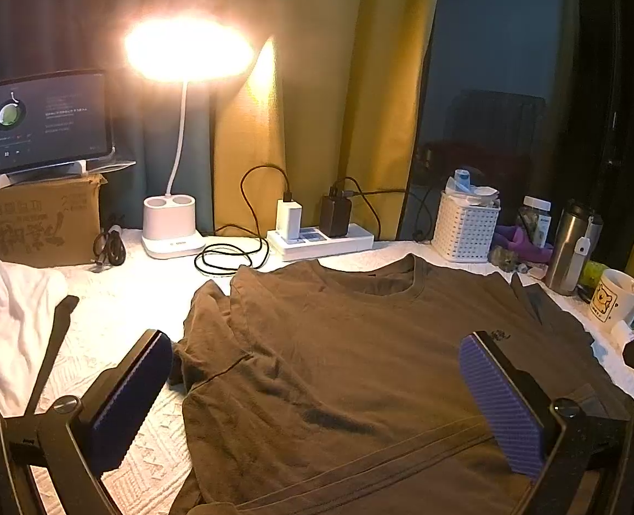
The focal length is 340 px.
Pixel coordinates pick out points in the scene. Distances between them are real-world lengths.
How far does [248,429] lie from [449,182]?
1.739 feet

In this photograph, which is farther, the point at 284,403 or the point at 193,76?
the point at 193,76

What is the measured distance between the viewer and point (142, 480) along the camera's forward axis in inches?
7.38

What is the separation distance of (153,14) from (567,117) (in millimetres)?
1308

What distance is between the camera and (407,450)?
245 mm

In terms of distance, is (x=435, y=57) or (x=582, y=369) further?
(x=435, y=57)

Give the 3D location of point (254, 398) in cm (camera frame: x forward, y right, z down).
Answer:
(27.2, -5.4, 12.3)

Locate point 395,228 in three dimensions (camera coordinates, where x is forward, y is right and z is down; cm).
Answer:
(65.5, 15.6, -5.7)

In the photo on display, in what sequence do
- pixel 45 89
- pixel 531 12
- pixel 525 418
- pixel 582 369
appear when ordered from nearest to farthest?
pixel 525 418 < pixel 582 369 < pixel 45 89 < pixel 531 12

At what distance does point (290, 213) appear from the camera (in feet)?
1.77

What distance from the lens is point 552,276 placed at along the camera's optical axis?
1.693 feet

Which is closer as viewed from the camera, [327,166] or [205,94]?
[205,94]

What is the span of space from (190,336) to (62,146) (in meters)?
0.34

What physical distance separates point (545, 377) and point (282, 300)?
349 millimetres

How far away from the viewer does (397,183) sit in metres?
0.59

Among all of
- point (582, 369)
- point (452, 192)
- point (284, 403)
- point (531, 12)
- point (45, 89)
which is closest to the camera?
point (284, 403)

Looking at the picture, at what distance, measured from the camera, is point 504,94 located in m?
0.70

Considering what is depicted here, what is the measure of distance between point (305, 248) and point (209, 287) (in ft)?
0.65

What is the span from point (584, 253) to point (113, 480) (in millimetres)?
689

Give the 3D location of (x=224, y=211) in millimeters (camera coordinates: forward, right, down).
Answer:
(583, -165, -80)

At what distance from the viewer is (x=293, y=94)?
1.596 ft

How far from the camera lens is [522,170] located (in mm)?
815

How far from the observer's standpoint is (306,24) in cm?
42.3
